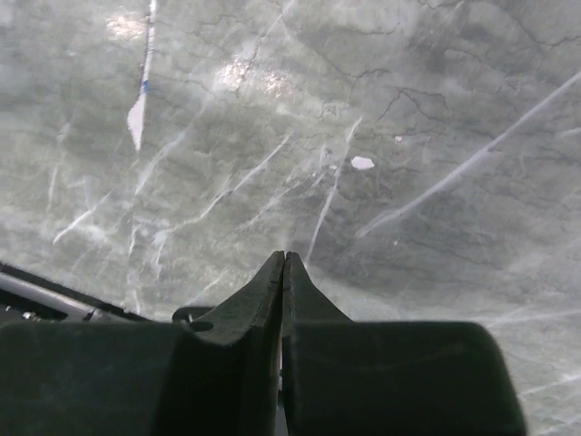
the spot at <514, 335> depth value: 16.3 centimeters.
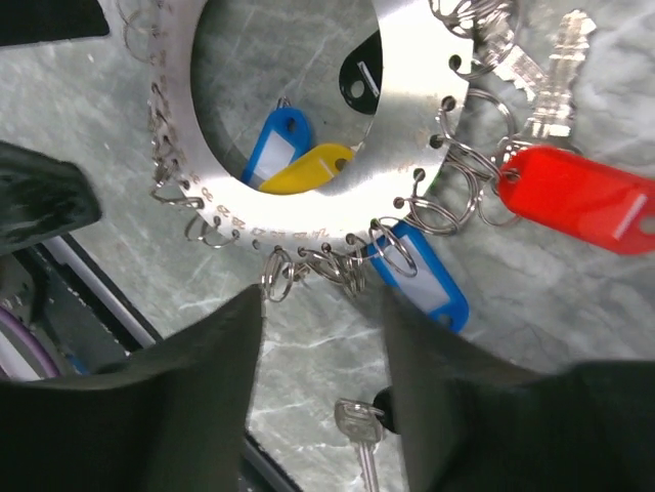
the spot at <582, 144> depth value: 11.5 centimeters.
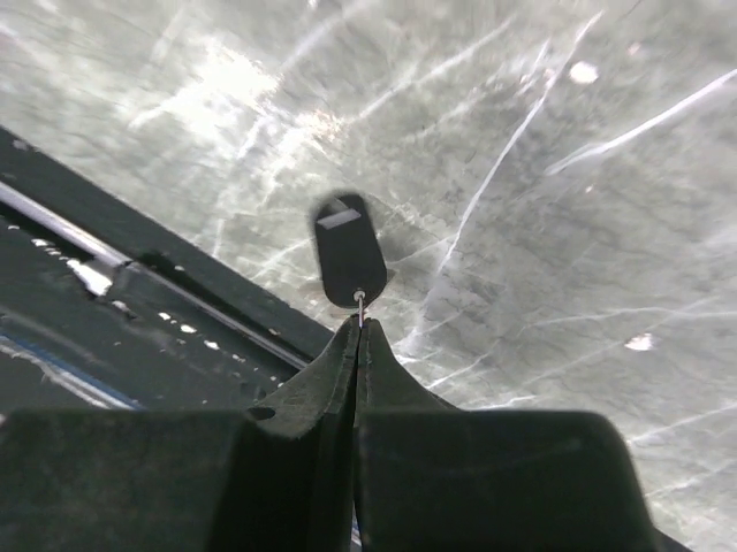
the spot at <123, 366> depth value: 22.0 centimeters.
